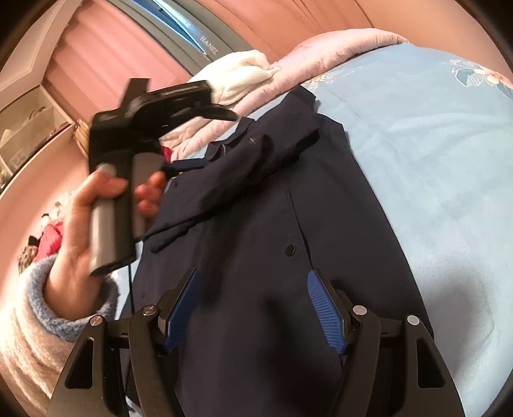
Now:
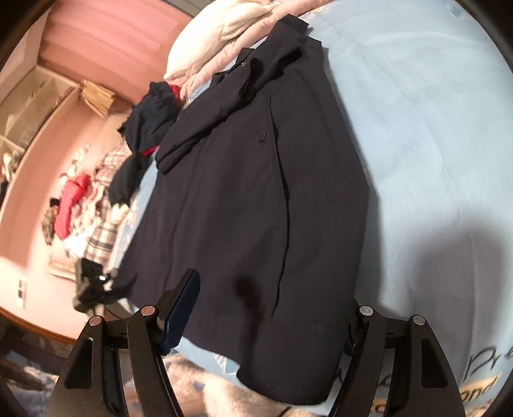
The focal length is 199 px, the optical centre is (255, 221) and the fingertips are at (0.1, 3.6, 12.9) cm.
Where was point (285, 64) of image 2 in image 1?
[302, 148]
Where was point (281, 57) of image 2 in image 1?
[300, 140]
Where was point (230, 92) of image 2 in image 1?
[234, 171]
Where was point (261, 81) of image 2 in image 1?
[272, 163]
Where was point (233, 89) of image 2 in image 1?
[238, 169]
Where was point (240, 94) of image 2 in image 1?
[246, 175]
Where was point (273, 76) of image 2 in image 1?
[290, 161]
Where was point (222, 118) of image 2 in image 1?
[226, 202]
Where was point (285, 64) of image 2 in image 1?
[303, 148]
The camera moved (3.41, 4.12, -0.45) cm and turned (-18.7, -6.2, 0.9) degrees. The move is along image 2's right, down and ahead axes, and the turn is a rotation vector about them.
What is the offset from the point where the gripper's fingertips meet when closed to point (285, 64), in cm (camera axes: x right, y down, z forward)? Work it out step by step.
Match in image 1: (302, 148)
Lens distortion: too large to triangulate
Estimated depth ~ 20.7 cm
Right of the camera ~ 4.1 cm
Down from the camera ~ -21.4 cm
Offset = (right, down, depth) - fingertips = (4.1, -21.4, 20.7) - (0.1, 3.6, 12.9) = (4.0, -25.0, 7.8) cm
Would closing now pinch that exact spot? no
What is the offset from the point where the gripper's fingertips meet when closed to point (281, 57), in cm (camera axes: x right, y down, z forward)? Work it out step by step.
Match in image 1: (300, 140)
Lens distortion: too large to triangulate
Estimated depth ~ 19.5 cm
Right of the camera ~ 3.5 cm
Down from the camera ~ -21.8 cm
Offset = (right, down, depth) - fingertips = (3.5, -21.8, 19.5) - (0.1, 3.6, 12.9) = (3.4, -25.4, 6.6) cm
Would closing now pinch that exact spot? no
